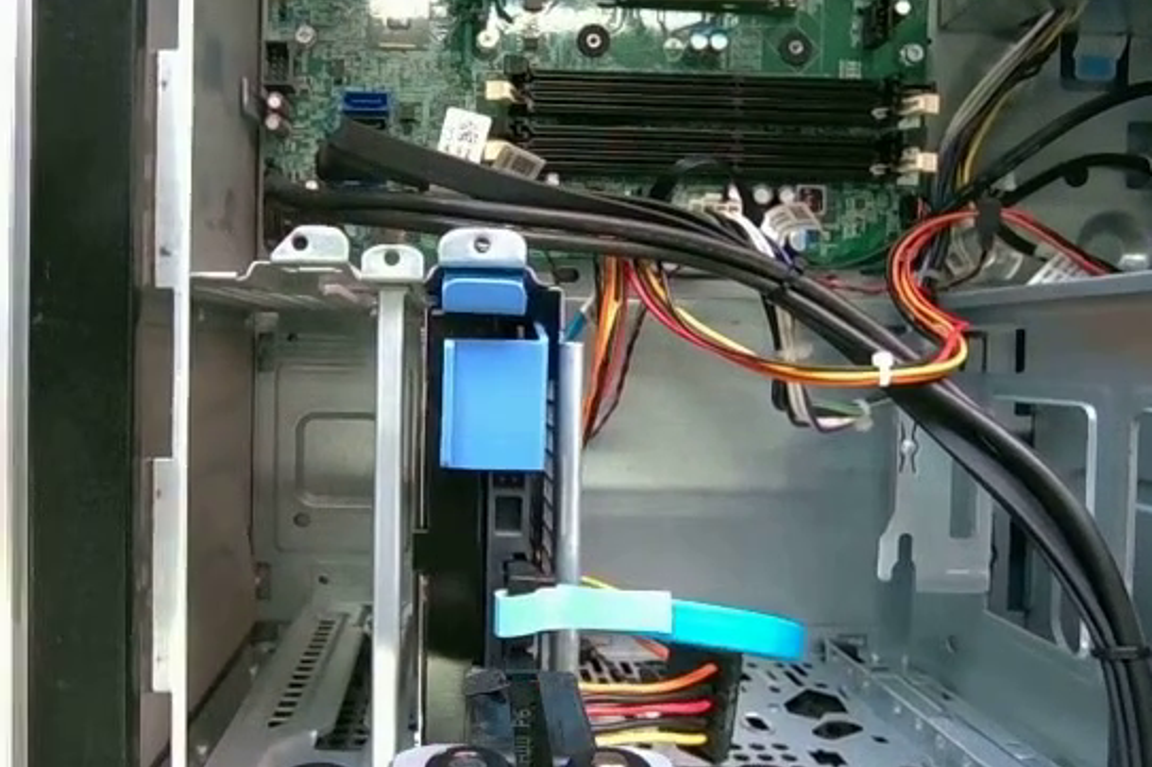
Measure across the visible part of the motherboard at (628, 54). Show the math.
Actual size ~ 24.2 cm
Endpoints: (265, 47), (928, 60)
Size in the image = sqrt((928 - 265)**2 + (60 - 47)**2) = 663 px
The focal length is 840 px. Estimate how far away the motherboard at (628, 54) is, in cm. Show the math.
Distance from the camera = focal length * actual size / size in the image = 840 * 24.2 / 663 = 30.7 cm
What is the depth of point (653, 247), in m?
0.25
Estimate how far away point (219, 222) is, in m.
0.26
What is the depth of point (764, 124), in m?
0.31
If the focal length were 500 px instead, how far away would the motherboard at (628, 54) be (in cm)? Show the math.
Distance from the camera = focal length * actual size / size in the image = 500 * 24.2 / 663 = 18.3 cm
